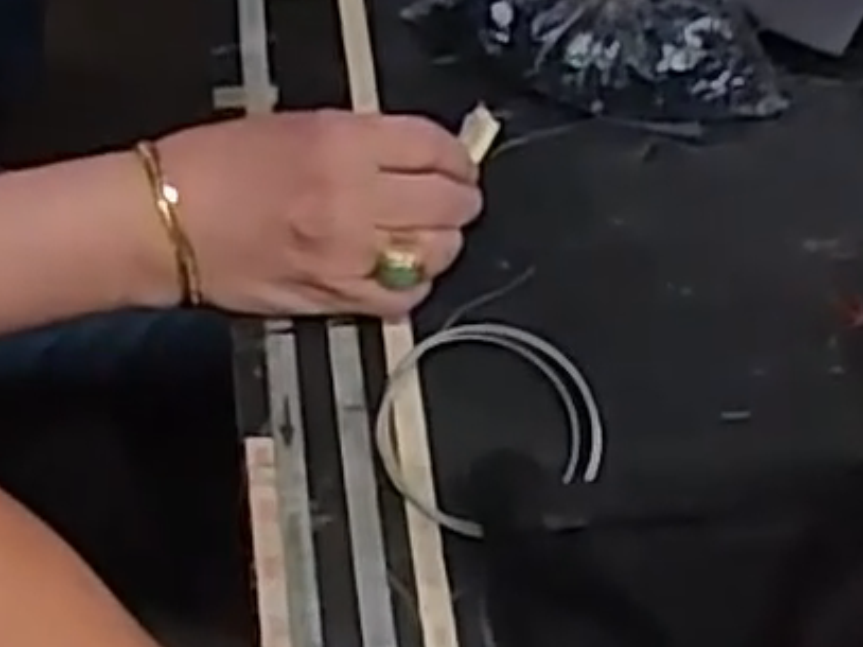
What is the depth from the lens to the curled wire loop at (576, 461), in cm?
61.5
